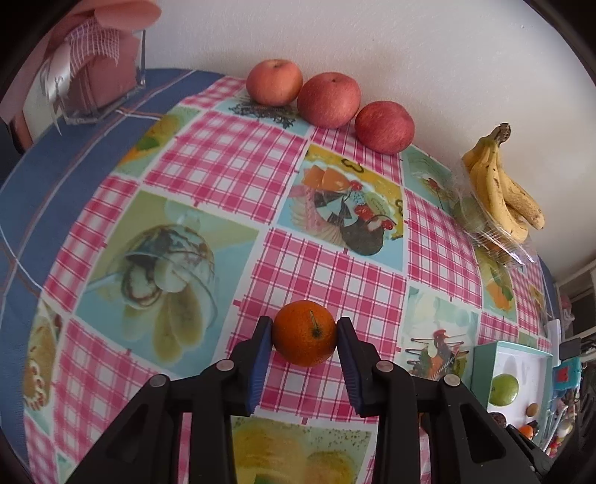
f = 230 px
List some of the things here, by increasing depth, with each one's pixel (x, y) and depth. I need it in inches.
- red apple: [278, 82], 8.1 in
- red apple: [330, 100], 8.2 in
- clear plastic container: [484, 231], 8.3 in
- red apple: [384, 127], 8.6 in

